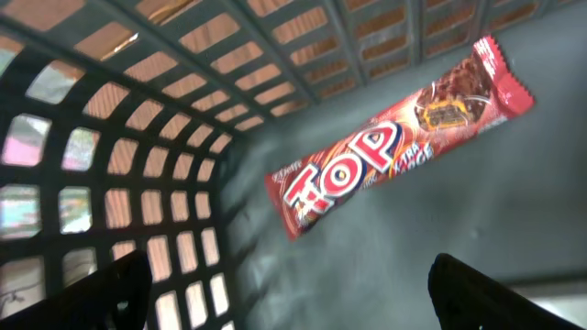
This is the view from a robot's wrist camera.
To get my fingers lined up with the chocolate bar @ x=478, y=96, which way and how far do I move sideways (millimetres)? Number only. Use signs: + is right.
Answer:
+116
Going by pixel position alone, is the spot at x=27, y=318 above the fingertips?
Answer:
no
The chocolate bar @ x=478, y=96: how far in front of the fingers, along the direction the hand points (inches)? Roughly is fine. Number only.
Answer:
5
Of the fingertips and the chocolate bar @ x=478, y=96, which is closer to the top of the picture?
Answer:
the chocolate bar @ x=478, y=96
